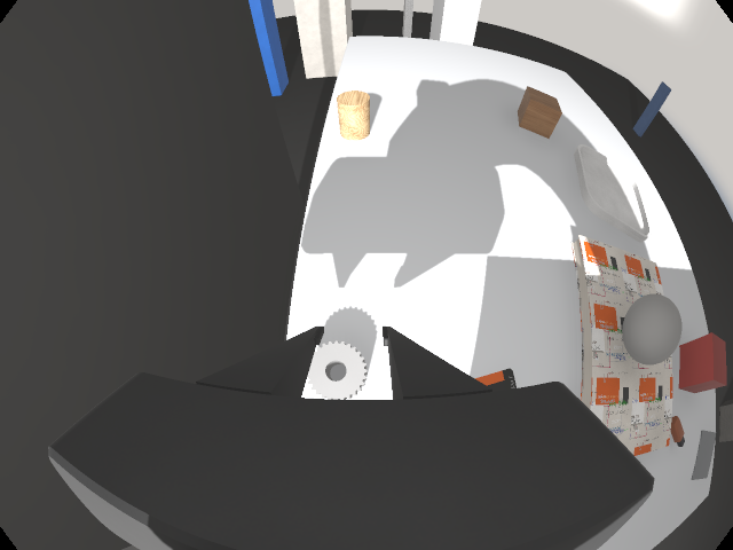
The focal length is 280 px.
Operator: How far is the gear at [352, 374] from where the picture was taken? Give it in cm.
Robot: Around 15 cm.
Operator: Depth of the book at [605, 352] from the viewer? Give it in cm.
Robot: Around 16 cm.
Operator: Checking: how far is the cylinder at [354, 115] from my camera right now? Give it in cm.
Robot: Around 24 cm.
